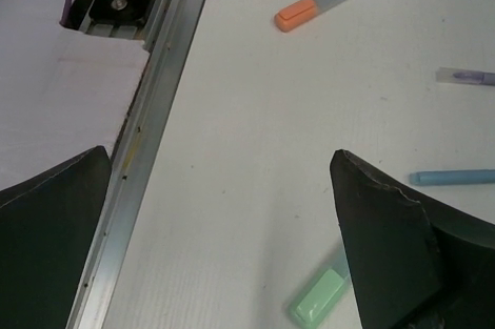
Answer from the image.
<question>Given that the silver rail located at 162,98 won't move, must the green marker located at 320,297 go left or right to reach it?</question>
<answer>left</answer>
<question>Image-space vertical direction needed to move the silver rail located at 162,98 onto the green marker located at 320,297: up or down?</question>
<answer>down</answer>
